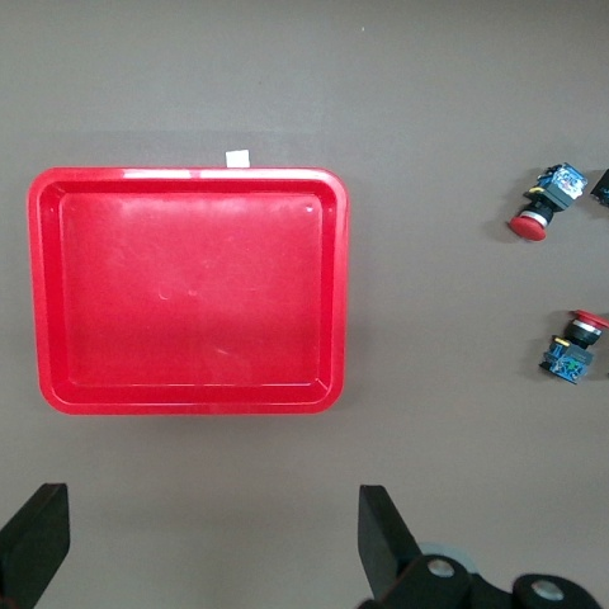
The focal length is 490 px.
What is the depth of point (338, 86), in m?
0.514
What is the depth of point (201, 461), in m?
0.580
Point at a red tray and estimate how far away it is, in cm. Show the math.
Pixel: (189, 286)
Edge pixels: (34, 291), (345, 291)
Apparent size = 345 - 34 = 311 px
Real size ≈ 32.8 cm
Distance from the camera = focal length * real size / apparent size = 490 * 32.8 / 311 = 51.7 cm
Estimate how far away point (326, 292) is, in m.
0.538
